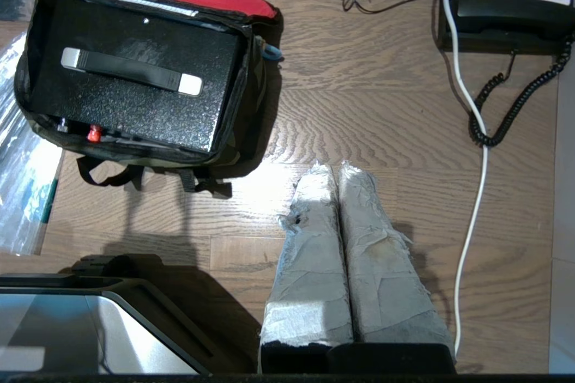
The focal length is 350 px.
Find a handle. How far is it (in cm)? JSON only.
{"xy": [82, 60], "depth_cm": 47.4}
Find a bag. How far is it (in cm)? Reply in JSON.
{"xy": [118, 112], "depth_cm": 48.6}
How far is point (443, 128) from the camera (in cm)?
62.8
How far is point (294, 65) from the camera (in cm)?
63.8
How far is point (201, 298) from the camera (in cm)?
63.2
